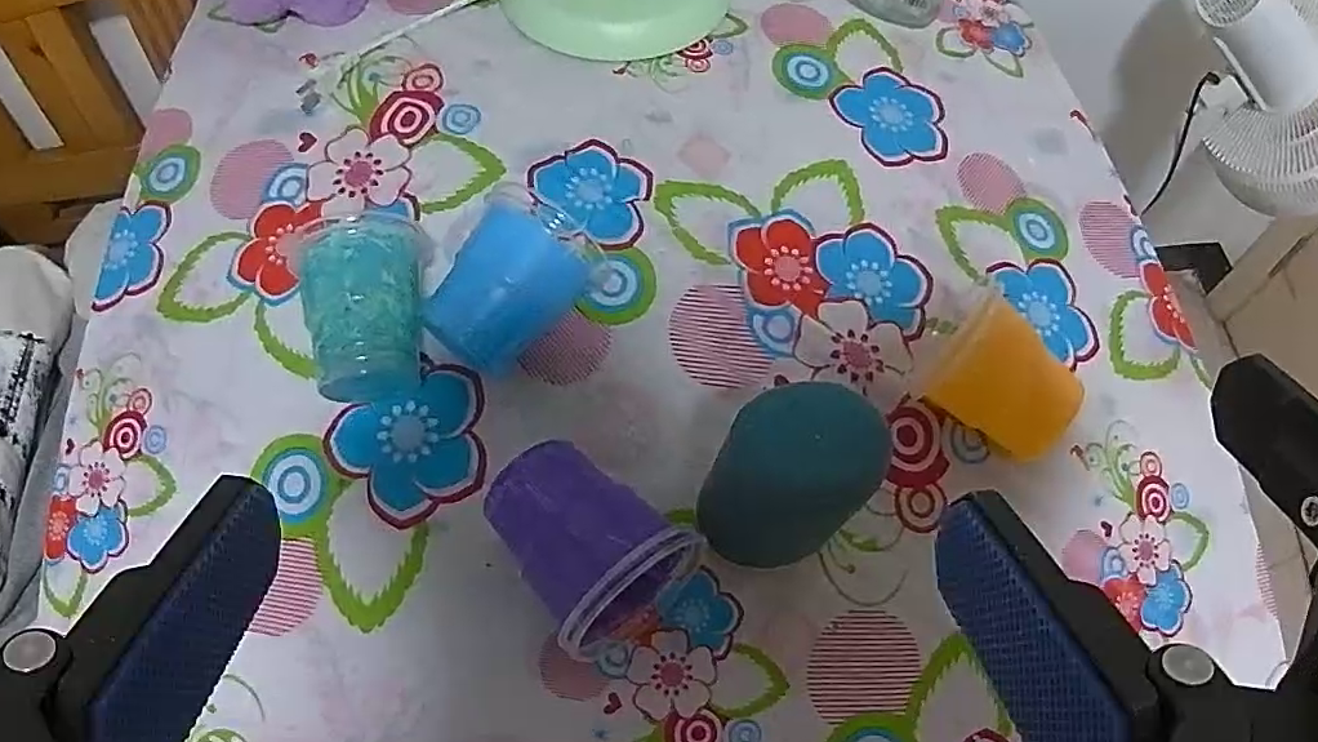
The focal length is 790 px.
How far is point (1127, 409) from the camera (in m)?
0.395
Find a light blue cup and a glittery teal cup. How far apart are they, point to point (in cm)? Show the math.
Light blue cup: pixel (511, 287), depth ~ 37.7 cm
Glittery teal cup: pixel (360, 305), depth ~ 36.8 cm
Difference in the image plane ~ 7.3 cm
Depth difference = 37.7 - 36.8 = 0.9 cm
Straight-line distance = sqrt(difference in the image plane**2 + depth difference**2) = sqrt(7.3**2 + 0.9**2) = 7.4 cm
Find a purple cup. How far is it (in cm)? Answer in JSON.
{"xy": [580, 538], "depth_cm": 30.2}
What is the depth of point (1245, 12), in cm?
54.5
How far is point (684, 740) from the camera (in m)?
0.308
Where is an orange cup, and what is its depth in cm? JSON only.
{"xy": [1002, 381], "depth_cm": 34.8}
